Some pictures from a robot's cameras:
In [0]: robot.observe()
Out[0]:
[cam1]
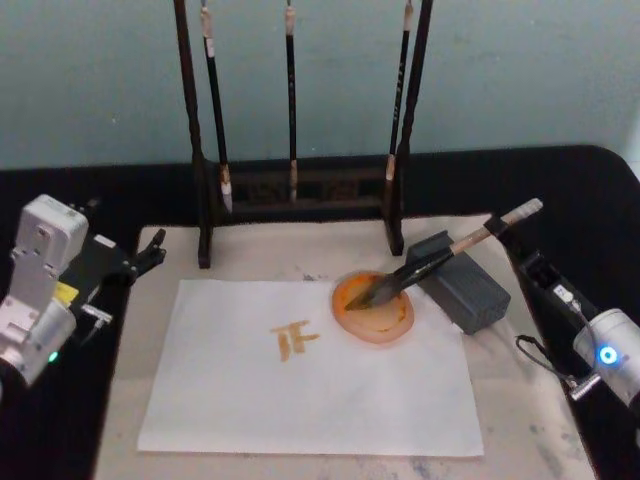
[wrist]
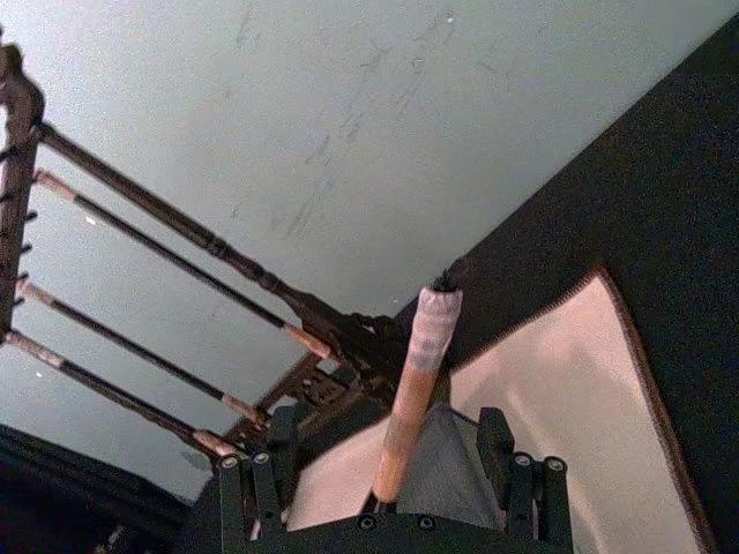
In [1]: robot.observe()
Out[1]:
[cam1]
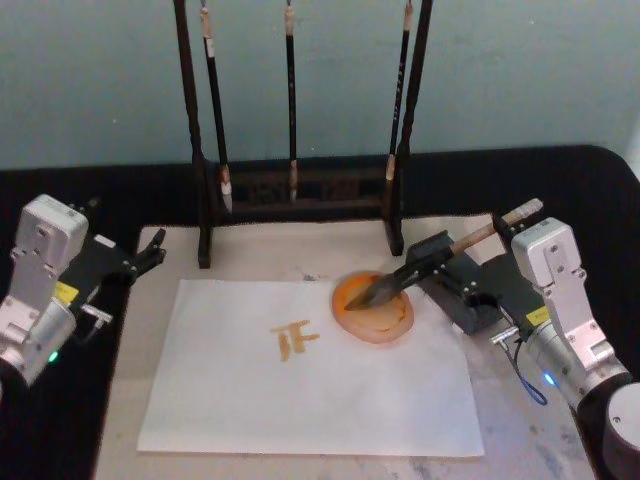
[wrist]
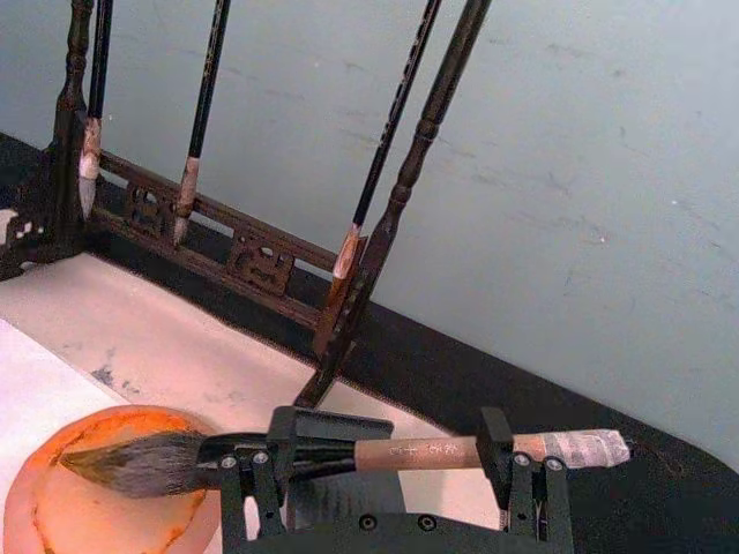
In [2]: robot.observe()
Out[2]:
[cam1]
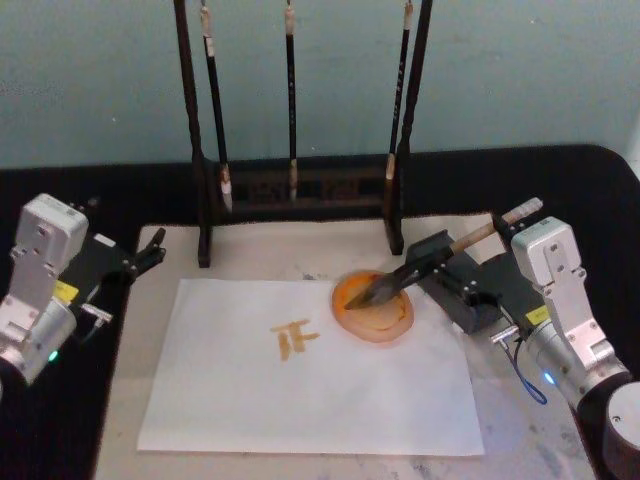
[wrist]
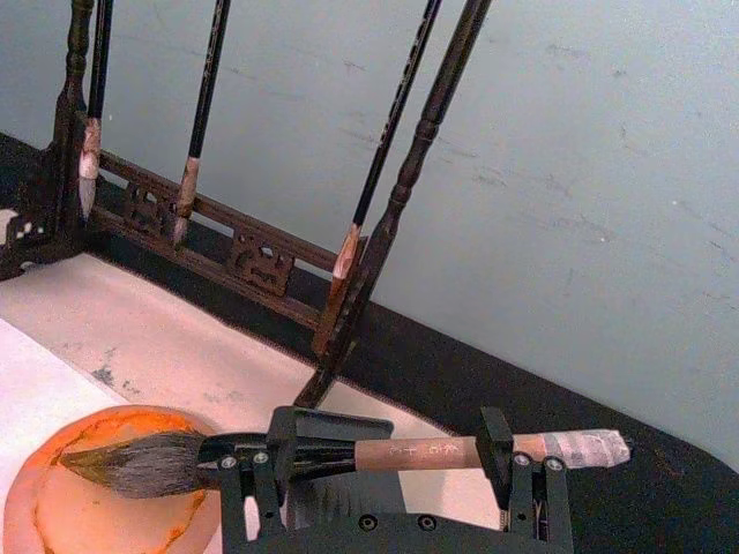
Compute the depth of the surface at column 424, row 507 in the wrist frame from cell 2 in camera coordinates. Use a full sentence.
The picture puts the surface at column 424, row 507 in the wrist frame from cell 2 at a depth of 11.0 in.

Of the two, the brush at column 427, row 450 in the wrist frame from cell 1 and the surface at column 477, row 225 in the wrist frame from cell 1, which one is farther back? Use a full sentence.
Between the brush at column 427, row 450 in the wrist frame from cell 1 and the surface at column 477, row 225 in the wrist frame from cell 1, the one lying at greater depth is the surface at column 477, row 225 in the wrist frame from cell 1.

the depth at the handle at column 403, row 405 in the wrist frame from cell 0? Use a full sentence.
The depth of the handle at column 403, row 405 in the wrist frame from cell 0 is 7.4 in.

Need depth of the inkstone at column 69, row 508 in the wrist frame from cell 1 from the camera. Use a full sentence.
The distance from the camera to the inkstone at column 69, row 508 in the wrist frame from cell 1 is 7.9 in.

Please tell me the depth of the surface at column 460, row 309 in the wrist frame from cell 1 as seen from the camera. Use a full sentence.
The distance between the lens and the surface at column 460, row 309 in the wrist frame from cell 1 is 19.0 in.

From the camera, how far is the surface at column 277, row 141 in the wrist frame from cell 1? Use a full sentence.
The picture puts the surface at column 277, row 141 in the wrist frame from cell 1 at a depth of 18.9 in.

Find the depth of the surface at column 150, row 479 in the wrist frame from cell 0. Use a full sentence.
The surface at column 150, row 479 in the wrist frame from cell 0 is at a depth of 39.6 in.

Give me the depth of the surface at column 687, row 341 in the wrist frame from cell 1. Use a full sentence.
Relative to the camera, the surface at column 687, row 341 in the wrist frame from cell 1 sits at a depth of 16.8 in.

